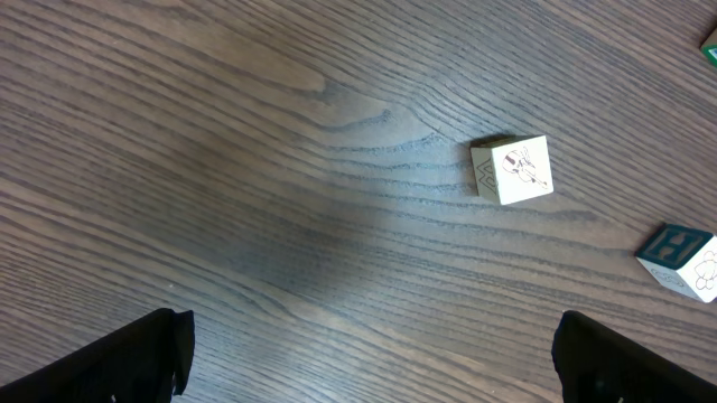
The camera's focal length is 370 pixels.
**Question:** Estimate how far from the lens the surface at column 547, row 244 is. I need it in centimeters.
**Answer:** Roughly 22.9 centimeters

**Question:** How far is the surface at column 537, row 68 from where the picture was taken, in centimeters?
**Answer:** Roughly 21.2 centimeters

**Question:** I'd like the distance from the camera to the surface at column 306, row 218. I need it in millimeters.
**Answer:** Roughly 212 millimeters

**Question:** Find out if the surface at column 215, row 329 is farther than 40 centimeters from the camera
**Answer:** No

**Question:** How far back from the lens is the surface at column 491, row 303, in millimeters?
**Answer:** Roughly 232 millimeters

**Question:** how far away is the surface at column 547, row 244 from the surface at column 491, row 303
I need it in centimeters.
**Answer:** Roughly 5.2 centimeters

